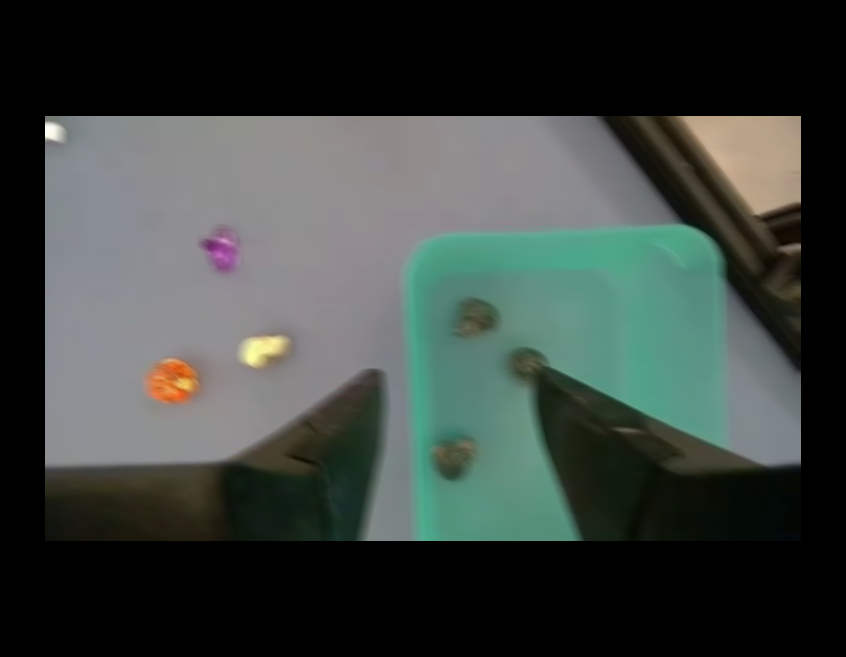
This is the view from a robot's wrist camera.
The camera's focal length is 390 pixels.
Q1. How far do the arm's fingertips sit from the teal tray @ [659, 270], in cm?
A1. 14.0 centimetres.

